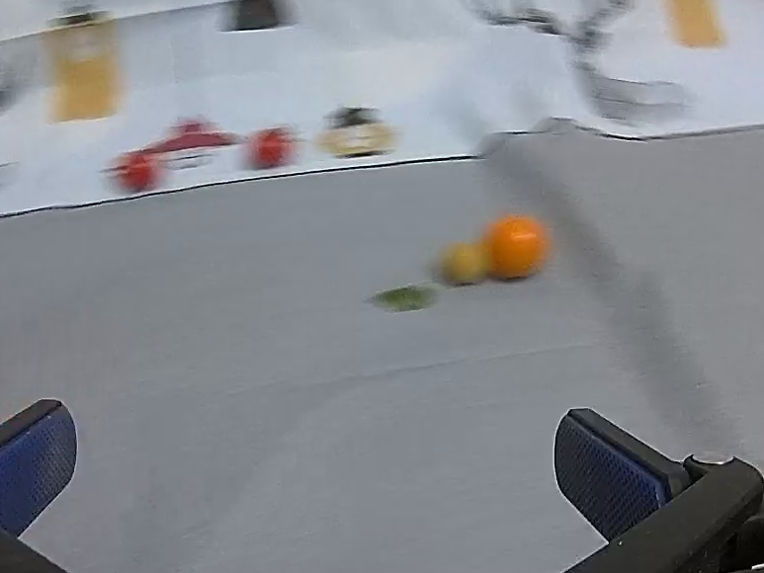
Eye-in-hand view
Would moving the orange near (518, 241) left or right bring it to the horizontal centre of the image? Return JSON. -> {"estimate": "left"}
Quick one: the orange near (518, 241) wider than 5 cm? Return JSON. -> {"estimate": false}
